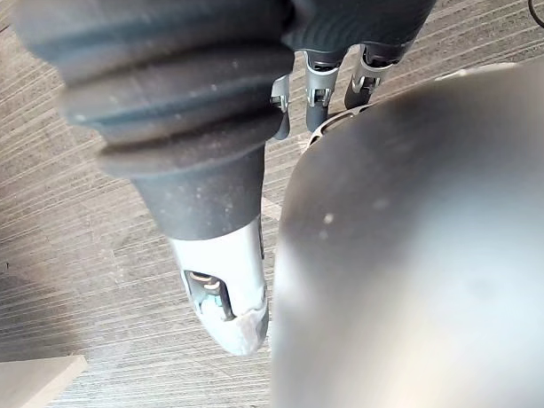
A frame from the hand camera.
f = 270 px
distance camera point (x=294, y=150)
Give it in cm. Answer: Roughly 62.4 cm.
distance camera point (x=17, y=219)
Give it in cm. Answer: Roughly 81.8 cm.
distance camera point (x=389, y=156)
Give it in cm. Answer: Roughly 7.2 cm.
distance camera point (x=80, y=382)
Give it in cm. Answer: Roughly 91.2 cm.
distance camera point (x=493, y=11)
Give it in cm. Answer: Roughly 49.9 cm.
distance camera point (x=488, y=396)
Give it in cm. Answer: Roughly 3.1 cm.
